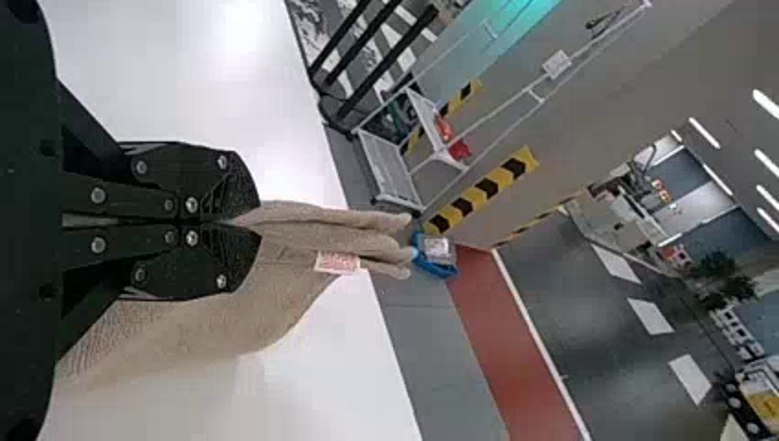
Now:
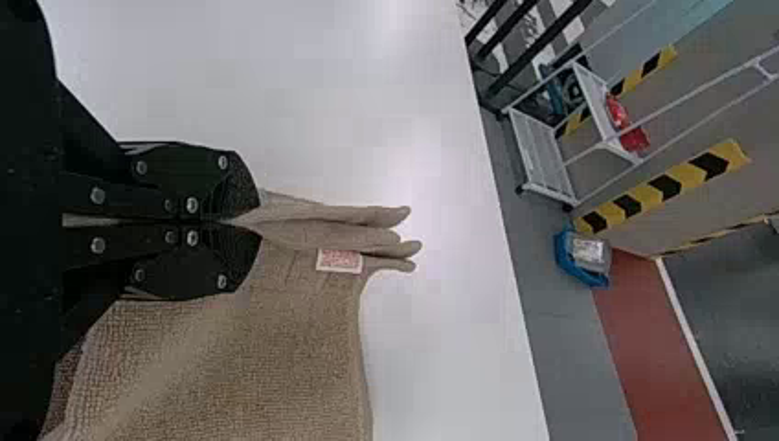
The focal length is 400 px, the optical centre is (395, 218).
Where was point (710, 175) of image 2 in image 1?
[515, 176]
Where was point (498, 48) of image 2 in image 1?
[343, 76]
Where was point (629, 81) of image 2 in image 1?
[452, 104]
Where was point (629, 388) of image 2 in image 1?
[482, 358]
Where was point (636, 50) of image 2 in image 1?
[454, 79]
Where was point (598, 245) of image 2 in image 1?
[444, 242]
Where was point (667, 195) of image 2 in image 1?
[489, 195]
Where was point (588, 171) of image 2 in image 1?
[428, 180]
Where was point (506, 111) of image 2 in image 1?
[355, 131]
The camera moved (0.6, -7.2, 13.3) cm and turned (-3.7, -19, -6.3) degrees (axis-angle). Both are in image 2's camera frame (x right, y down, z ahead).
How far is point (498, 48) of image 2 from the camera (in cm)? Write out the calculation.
Match in image 1: (343, 76)
Lens distortion: small
With the camera's turn undone = (343, 76) rotated by (3.7, 19, 6.3) degrees = (496, 45)
Shift in y = 45 - 48 = -3 px, too small to triangulate
Depth by eye ~ 275.8 cm
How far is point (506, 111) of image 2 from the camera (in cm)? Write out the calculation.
Match in image 1: (355, 131)
Lens distortion: small
With the camera's turn undone = (355, 131) rotated by (3.7, 19, 6.3) degrees = (502, 104)
Shift in y = 104 - 111 = -7 px, too small to triangulate
Depth by eye ~ 231.6 cm
